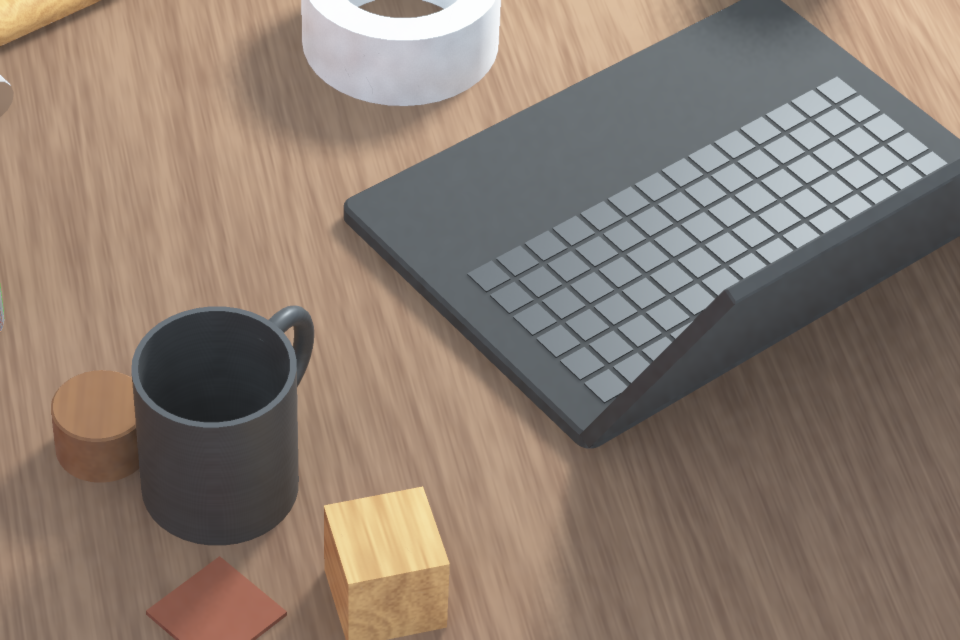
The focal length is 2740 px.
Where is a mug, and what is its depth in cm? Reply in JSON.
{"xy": [220, 383], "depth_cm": 133.3}
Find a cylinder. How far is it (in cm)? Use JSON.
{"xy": [96, 426], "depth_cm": 131.4}
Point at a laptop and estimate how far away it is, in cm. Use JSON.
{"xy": [669, 215], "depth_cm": 145.7}
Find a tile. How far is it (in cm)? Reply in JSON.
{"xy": [216, 607], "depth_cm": 127.8}
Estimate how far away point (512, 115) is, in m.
1.510
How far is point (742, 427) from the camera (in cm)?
137.2
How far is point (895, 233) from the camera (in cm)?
129.7
